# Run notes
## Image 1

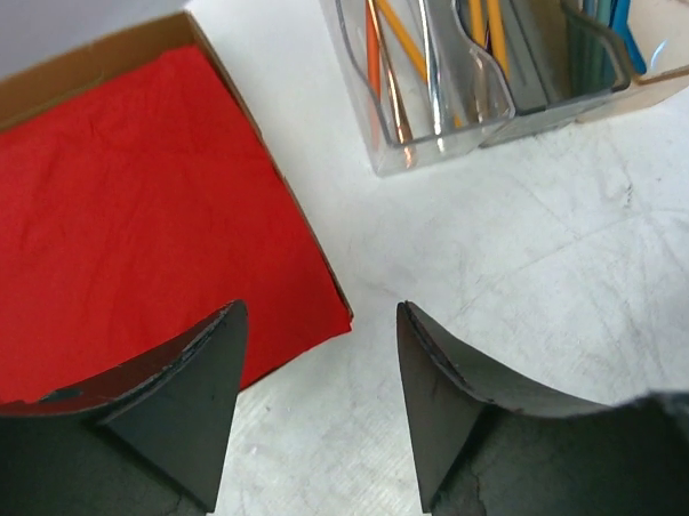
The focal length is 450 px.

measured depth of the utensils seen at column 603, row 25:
28.9 cm
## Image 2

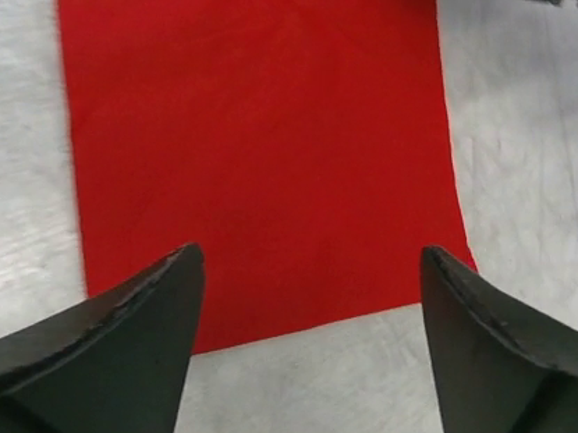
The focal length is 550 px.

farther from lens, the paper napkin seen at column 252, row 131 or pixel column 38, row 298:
the paper napkin seen at column 252, row 131
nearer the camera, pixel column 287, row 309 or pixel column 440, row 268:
pixel column 440, row 268
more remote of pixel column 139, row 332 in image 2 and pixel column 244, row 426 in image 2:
pixel column 244, row 426 in image 2
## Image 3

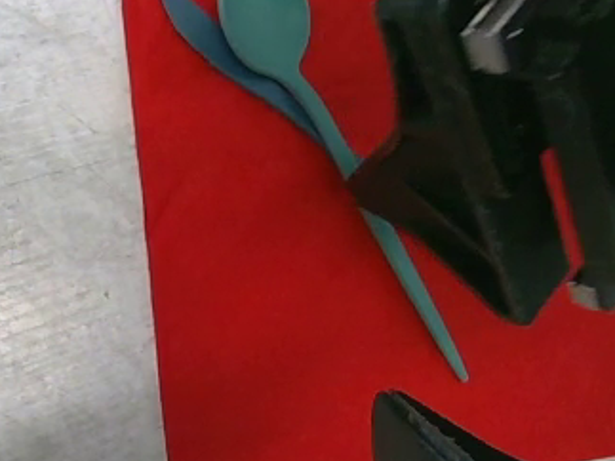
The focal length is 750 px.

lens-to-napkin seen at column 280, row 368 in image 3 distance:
26.9 cm
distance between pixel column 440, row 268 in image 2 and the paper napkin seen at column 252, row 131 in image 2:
17.3 cm
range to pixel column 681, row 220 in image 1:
33.9 cm
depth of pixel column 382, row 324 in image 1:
30.8 cm
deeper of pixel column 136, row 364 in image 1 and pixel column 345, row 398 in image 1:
pixel column 345, row 398 in image 1
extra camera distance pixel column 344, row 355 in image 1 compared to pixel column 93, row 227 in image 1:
4.0 cm
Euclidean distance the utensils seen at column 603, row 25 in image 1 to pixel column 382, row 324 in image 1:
24.2 cm
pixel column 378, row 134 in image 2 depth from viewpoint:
30.6 cm
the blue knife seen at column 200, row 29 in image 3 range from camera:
28.3 cm
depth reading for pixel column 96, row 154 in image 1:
26.9 cm
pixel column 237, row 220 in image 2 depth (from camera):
27.0 cm
